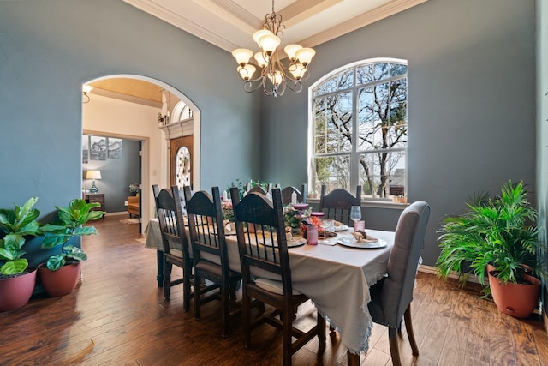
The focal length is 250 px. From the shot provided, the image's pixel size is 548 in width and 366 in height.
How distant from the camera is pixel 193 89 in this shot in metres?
4.06

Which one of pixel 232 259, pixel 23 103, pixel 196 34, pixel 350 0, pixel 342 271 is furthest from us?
pixel 196 34

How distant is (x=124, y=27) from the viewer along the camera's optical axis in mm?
3275

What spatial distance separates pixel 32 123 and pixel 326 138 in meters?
3.86

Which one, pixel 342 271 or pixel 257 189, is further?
pixel 257 189

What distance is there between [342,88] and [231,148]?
2.19 meters

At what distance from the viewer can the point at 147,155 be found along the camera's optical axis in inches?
237

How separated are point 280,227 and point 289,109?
11.9ft

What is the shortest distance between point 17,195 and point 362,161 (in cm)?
426

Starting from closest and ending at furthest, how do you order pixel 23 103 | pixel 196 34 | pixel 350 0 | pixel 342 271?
pixel 342 271, pixel 23 103, pixel 350 0, pixel 196 34

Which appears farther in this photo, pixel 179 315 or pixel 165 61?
pixel 165 61

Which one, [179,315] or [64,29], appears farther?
[64,29]

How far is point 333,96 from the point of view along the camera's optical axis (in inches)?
169

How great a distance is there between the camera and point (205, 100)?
4223mm

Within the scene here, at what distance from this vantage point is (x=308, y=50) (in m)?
2.55

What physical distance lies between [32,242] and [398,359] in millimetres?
3478

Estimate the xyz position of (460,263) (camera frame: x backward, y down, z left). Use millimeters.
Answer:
(-2654, 844, -1953)

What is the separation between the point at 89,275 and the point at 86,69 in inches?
98.1

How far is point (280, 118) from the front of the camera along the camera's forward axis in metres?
4.85

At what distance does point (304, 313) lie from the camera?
89.7 inches

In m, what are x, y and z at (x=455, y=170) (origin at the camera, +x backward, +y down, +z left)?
(-3.08, -0.16, -2.21)

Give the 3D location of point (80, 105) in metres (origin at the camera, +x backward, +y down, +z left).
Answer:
(-2.96, -0.90, 2.26)

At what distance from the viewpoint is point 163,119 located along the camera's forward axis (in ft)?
19.2
